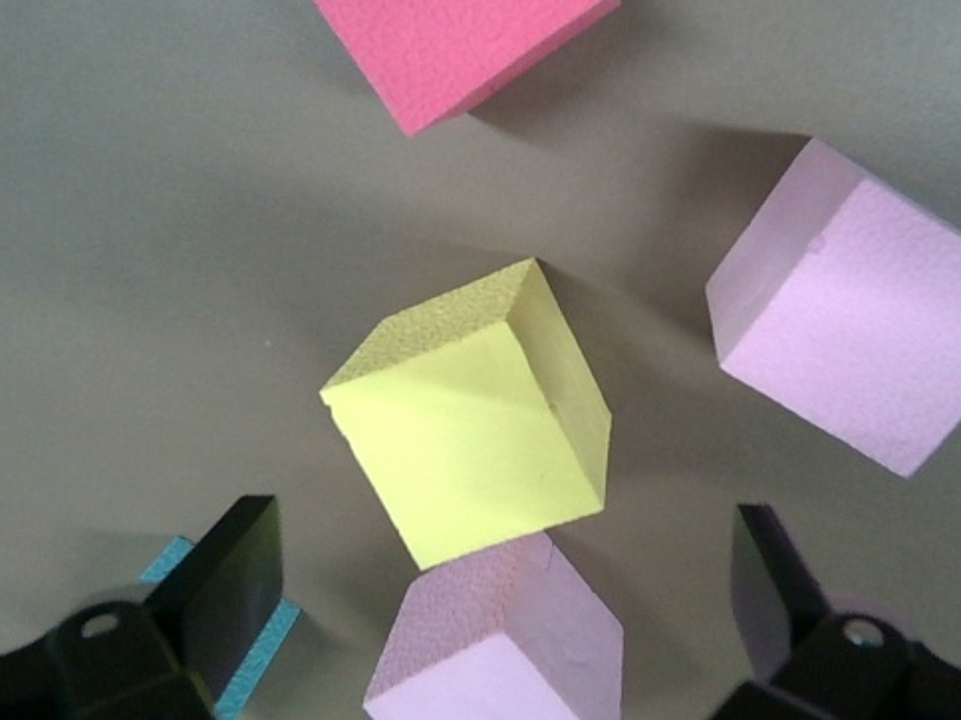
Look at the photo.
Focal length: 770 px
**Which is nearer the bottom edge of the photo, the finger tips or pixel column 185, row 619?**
Pixel column 185, row 619 is nearer the bottom of the photo than the finger tips.

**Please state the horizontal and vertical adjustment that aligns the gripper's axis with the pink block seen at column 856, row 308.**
It's 3 inches right and 2 inches up.

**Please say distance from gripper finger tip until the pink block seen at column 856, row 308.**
The gap is 4 inches.

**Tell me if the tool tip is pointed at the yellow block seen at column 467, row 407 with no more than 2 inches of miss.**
Yes.

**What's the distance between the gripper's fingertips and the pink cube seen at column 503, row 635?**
4 inches.

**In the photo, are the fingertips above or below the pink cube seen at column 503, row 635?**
In the photo, the fingertips are above the pink cube seen at column 503, row 635.

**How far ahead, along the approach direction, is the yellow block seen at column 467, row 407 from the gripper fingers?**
Around 2 inches forward.

